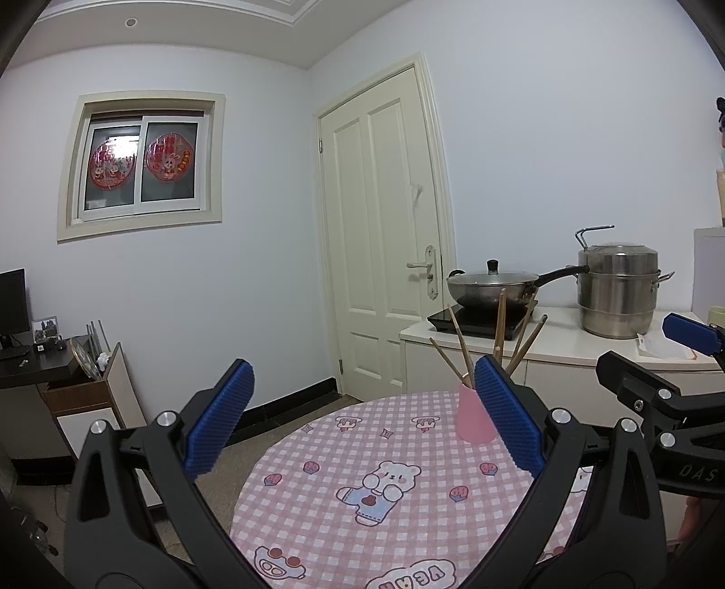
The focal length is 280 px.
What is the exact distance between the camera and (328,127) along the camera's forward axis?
1.696m

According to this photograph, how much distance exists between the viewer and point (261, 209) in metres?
1.619

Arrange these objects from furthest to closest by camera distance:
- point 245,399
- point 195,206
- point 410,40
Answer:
point 195,206 > point 410,40 > point 245,399

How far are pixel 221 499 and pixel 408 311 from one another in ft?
4.513

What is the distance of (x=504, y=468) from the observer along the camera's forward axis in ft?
1.019

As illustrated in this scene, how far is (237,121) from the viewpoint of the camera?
145.4 centimetres

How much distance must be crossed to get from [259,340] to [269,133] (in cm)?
134.7

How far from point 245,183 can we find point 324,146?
59.5cm

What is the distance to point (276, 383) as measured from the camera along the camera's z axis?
5.556ft

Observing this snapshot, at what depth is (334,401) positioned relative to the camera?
1872 mm

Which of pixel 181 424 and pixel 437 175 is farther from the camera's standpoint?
pixel 437 175

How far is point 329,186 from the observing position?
177.4 cm

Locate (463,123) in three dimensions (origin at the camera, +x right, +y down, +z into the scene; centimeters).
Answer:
(44.1, -69.6, 106.2)

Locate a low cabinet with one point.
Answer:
(91, 399)

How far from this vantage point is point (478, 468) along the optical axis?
0.325 m

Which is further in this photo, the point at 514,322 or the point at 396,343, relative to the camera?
the point at 396,343

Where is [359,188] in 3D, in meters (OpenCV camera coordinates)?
(-0.030, -0.530, 1.583)

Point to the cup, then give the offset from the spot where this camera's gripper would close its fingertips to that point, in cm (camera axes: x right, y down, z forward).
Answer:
(471,418), offset (17.3, 19.1, 26.1)

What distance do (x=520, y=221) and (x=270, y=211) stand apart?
1407mm
